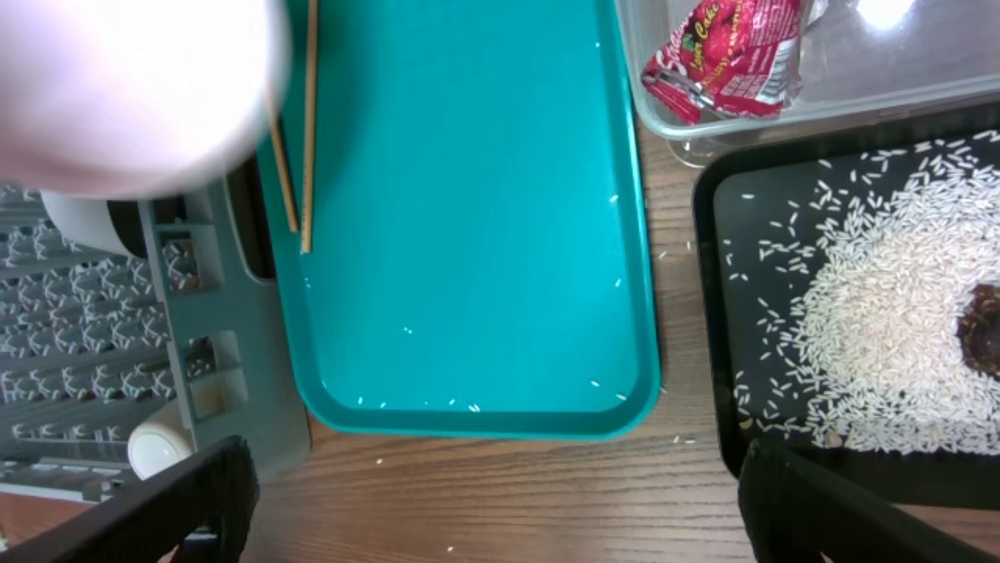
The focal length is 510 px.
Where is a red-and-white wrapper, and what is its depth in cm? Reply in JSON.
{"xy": [724, 69], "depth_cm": 21.5}
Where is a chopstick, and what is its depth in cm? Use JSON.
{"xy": [310, 130], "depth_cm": 40.5}
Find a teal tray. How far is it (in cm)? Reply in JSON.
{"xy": [466, 294], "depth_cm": 37.3}
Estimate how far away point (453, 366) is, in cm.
38.5
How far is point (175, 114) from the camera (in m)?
0.283
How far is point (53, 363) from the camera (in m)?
0.561
